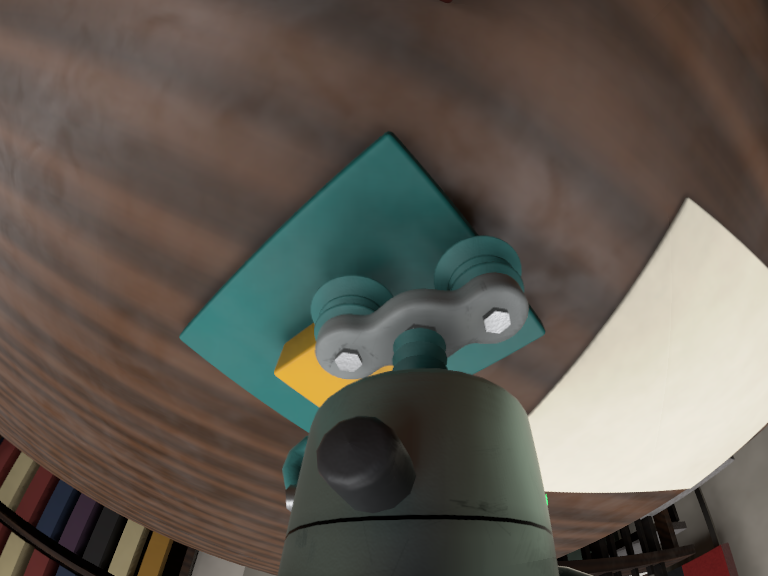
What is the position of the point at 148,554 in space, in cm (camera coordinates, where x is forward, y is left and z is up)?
(114.2, 110.6, -125.2)

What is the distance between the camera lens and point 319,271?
0.152 metres

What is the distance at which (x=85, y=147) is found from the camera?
13.1cm

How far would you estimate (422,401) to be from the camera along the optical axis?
0.061 m

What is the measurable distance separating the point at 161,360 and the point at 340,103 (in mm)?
198

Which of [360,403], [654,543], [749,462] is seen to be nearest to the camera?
[360,403]

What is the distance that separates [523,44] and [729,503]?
313.9 centimetres

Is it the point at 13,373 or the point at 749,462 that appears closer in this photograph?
the point at 13,373

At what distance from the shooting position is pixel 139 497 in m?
0.414

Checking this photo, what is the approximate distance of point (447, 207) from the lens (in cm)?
13.3

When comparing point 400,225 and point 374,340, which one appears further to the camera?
point 400,225

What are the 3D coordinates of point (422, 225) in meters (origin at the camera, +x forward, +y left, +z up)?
(0.138, -0.015, 0.024)

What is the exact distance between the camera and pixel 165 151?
134mm

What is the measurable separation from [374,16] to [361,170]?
58 millimetres

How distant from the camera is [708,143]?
0.111 m

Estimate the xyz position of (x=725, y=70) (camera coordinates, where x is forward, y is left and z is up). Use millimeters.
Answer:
(91, -152, 97)

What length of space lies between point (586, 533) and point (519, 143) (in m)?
0.521

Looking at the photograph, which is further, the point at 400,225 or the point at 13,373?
the point at 13,373

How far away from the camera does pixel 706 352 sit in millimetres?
176

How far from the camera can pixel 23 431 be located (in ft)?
1.271

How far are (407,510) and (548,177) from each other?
132mm

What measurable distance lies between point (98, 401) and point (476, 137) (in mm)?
368

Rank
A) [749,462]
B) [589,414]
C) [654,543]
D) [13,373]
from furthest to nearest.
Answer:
[749,462]
[654,543]
[13,373]
[589,414]
